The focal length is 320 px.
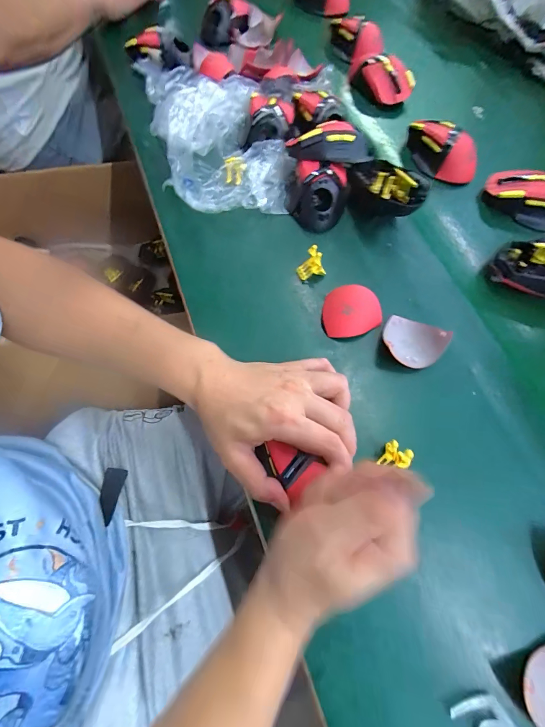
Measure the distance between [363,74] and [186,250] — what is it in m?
0.419

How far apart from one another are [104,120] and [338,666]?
3.098 ft

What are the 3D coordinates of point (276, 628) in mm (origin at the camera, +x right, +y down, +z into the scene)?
(2, 160, 191)

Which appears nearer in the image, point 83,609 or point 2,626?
point 2,626

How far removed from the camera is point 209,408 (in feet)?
0.852

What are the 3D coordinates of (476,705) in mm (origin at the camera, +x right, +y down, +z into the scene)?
(150, 251, 232)

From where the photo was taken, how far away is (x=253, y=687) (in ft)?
0.594

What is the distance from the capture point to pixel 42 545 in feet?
0.879

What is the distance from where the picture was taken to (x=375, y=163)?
39.7 centimetres

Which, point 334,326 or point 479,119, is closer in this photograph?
point 334,326

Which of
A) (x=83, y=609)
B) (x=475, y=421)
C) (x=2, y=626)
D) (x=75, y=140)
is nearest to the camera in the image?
(x=2, y=626)

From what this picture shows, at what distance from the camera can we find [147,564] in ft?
1.208

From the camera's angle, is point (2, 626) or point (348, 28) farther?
point (348, 28)

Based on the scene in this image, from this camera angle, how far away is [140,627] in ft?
1.087

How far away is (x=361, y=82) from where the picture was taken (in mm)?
507

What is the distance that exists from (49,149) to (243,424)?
31.11 inches

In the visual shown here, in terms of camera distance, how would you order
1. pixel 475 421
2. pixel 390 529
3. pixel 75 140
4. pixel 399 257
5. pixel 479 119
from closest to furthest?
1. pixel 390 529
2. pixel 475 421
3. pixel 399 257
4. pixel 479 119
5. pixel 75 140

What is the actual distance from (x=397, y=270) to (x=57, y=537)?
0.441m

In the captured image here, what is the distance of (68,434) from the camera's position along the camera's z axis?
411mm

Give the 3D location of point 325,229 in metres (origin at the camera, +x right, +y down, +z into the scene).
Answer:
(0.066, -0.166, 0.392)

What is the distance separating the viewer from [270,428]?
24.4 centimetres

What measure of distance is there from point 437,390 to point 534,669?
0.728 ft

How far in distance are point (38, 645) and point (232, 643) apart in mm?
155
